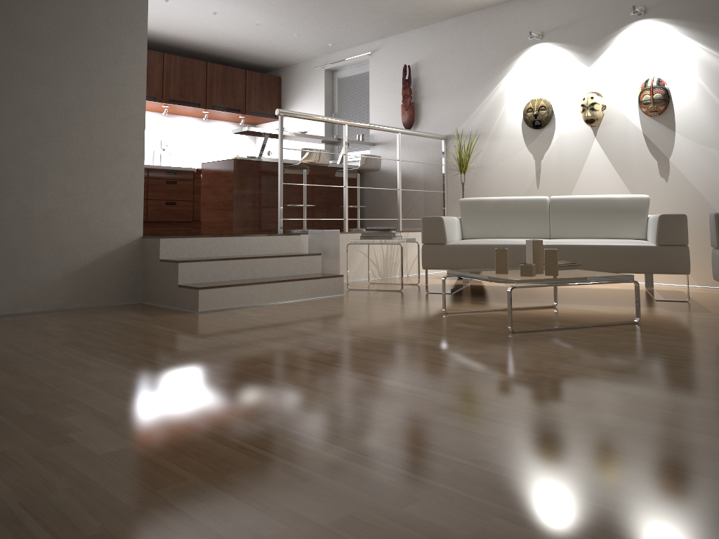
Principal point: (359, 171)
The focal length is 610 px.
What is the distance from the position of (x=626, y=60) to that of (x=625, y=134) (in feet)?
2.18

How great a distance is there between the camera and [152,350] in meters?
2.59

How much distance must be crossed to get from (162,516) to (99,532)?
0.11m

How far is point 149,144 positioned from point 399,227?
3736 mm

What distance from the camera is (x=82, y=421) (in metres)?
1.66

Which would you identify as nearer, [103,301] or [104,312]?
[104,312]

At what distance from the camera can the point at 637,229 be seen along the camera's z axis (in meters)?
4.61

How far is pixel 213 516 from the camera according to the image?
1.11 metres

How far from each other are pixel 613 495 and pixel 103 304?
3.58 m

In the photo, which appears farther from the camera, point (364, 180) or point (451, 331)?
point (364, 180)

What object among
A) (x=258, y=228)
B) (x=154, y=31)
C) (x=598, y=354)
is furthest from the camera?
(x=154, y=31)

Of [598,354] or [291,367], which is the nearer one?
[291,367]

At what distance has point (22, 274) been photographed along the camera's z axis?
3703 mm

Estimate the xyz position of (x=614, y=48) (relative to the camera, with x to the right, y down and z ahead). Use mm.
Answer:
(2298, -1102, 5535)

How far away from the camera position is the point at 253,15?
22.0 ft

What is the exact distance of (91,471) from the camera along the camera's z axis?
1.32 m

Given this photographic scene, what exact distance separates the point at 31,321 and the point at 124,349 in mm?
1127

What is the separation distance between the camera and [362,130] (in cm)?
795

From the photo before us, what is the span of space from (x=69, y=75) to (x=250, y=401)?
116 inches

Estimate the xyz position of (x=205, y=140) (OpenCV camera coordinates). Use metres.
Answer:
(-2.19, -0.44, 8.75)

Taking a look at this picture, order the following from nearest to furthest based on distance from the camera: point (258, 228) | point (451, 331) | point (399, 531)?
point (399, 531), point (451, 331), point (258, 228)

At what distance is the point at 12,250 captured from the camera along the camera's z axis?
3674mm

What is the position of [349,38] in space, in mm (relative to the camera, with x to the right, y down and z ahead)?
(-126, -1632, 7587)
